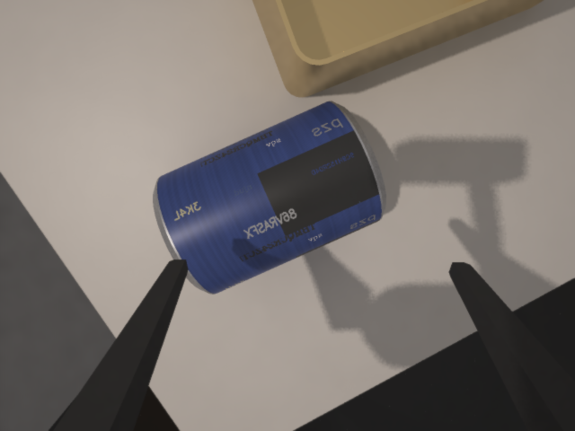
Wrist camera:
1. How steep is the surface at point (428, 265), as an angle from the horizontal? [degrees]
approx. 0°
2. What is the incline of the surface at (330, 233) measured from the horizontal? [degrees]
approx. 47°
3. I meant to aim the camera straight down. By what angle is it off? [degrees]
approx. 9°
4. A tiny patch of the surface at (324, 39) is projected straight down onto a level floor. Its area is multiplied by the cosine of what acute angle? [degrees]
approx. 0°
